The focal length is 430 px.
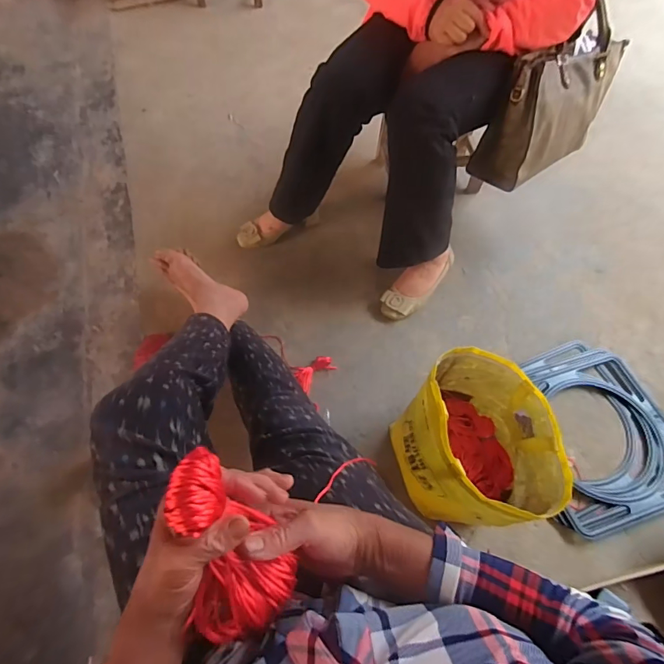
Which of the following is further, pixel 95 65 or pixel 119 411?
pixel 95 65

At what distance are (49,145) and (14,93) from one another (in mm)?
348

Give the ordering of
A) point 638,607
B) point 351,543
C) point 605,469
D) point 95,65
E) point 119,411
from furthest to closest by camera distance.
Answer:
point 95,65 → point 605,469 → point 638,607 → point 119,411 → point 351,543

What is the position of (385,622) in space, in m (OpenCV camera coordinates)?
(0.042, 0.233, 0.348)

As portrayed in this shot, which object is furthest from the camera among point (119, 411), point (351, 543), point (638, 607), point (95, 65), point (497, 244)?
point (95, 65)

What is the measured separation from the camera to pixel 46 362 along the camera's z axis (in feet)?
3.38

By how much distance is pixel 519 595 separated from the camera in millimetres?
368

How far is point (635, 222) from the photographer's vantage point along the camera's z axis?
1.28m

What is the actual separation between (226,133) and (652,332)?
4.336ft

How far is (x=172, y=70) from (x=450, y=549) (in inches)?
70.84

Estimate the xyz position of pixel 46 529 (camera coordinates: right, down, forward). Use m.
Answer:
(-0.582, 0.402, 0.844)

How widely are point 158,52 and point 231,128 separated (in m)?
0.56

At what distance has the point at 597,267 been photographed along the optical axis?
3.740 ft

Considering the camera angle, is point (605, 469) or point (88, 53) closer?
point (605, 469)

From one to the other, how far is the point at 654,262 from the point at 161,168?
1456 millimetres

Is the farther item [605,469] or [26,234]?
[26,234]

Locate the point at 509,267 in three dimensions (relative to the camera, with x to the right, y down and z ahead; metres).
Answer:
(0.462, -0.169, 1.157)

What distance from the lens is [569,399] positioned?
990mm

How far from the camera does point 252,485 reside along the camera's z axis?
351 mm

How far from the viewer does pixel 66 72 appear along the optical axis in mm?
1563

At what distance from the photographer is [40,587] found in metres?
0.80

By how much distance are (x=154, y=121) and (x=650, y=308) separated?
1571 millimetres

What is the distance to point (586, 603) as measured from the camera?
36.7 centimetres
